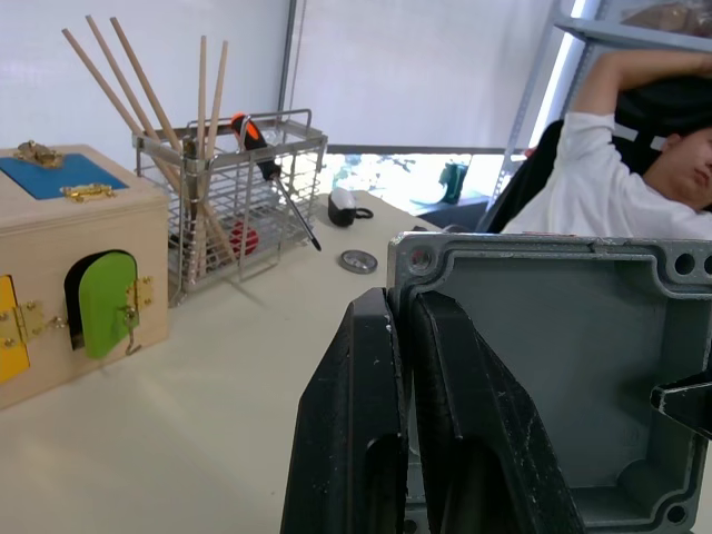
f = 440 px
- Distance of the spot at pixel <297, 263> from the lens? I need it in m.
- 0.557 meters
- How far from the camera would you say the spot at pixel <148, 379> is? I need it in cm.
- 34.4 centimeters
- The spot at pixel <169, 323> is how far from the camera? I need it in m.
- 0.409 meters
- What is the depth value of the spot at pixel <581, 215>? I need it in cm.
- 101.0 centimeters
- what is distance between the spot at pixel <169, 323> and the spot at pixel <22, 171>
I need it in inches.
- 6.6 inches
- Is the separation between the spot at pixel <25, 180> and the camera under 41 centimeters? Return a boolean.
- True
